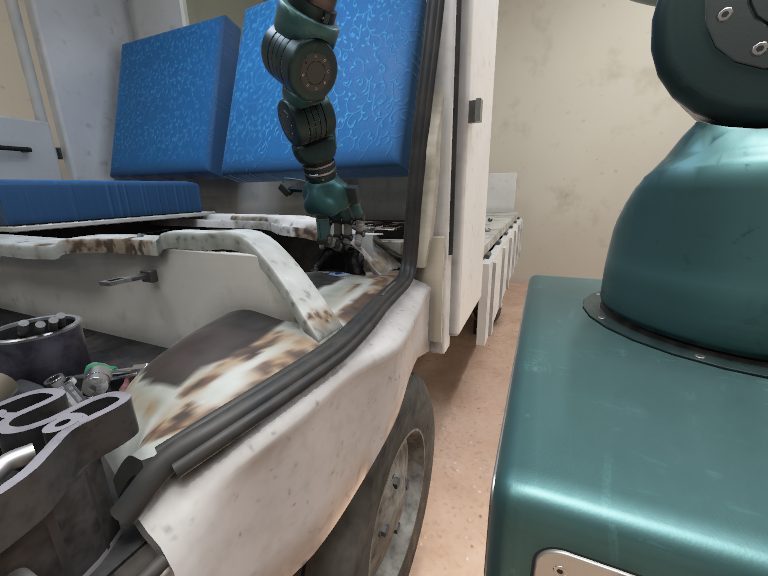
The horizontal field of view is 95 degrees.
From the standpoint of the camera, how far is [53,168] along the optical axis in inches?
48.41

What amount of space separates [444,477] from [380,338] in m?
0.865

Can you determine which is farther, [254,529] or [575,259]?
[575,259]

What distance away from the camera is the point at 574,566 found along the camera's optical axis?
0.106 meters

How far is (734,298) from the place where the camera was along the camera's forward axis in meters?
0.180

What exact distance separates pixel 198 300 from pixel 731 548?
58.7 centimetres

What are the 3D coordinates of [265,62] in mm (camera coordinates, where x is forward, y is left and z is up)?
(517, 174, 331)

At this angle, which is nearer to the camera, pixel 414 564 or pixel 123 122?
pixel 414 564

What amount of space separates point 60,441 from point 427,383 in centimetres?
155.1

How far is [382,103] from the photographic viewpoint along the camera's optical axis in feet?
2.528

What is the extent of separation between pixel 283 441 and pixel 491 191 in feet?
9.243

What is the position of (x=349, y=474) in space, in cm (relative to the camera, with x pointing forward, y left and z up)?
(44.6, 4.4, -23.7)

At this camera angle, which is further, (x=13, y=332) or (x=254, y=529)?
(x=13, y=332)

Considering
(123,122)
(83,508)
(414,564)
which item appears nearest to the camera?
(83,508)

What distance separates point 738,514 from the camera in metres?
0.102

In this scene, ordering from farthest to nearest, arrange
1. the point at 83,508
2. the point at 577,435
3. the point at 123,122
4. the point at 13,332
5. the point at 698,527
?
the point at 123,122 > the point at 13,332 > the point at 83,508 > the point at 577,435 > the point at 698,527

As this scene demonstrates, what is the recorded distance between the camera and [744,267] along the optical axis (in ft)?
0.578

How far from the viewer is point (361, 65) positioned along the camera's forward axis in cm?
80.6

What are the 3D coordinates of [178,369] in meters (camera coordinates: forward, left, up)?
(0.385, 0.225, -0.089)

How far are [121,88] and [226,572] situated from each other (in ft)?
5.312

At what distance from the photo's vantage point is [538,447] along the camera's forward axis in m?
0.129

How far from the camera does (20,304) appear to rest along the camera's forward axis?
0.788 meters

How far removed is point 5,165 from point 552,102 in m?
3.394
